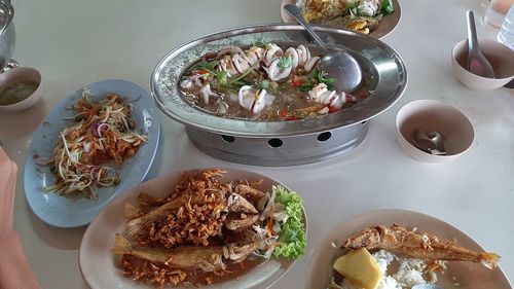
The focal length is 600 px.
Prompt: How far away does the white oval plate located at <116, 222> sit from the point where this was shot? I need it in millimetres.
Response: 723 mm

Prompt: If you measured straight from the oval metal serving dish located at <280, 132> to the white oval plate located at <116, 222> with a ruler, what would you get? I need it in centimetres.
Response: 23.0 cm

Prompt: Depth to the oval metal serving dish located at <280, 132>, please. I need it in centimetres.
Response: 75.6 cm

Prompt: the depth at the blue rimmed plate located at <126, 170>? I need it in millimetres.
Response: 789 mm

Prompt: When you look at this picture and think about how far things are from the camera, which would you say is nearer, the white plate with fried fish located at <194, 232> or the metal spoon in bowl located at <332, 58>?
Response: The white plate with fried fish

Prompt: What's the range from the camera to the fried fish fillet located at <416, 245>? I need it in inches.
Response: 26.6 in

